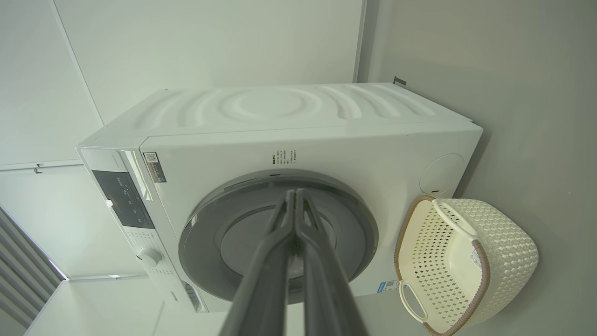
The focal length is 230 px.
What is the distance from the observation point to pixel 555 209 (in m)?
0.362

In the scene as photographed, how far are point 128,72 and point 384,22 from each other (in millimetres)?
1026

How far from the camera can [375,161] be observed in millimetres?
465

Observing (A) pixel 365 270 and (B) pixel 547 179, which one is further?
(A) pixel 365 270

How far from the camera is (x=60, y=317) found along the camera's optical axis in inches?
46.93

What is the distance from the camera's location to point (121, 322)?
1.209 meters

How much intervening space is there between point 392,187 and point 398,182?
1.7 centimetres

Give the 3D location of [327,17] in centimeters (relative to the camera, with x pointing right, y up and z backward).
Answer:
(11.8, 56.7, -87.2)

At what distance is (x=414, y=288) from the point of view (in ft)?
1.911

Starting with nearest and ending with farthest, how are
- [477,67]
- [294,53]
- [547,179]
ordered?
[547,179] < [477,67] < [294,53]

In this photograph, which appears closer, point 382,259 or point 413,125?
point 413,125

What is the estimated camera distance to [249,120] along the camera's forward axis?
0.467 m

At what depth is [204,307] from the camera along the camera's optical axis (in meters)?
0.661

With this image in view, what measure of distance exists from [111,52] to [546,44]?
48.26 inches

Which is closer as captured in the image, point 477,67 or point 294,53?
point 477,67

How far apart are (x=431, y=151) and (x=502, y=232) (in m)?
0.186

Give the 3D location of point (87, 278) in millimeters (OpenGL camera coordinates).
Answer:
(-1297, -695, -1388)

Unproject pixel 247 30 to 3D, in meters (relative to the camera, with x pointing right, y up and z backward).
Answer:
(-0.185, 0.513, -0.860)

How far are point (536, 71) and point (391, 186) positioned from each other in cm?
32.2

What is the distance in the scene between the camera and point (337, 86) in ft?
2.269

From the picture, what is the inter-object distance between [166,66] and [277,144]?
75.2 centimetres

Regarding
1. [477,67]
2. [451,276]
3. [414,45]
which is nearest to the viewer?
[477,67]

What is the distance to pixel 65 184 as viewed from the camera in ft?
3.466
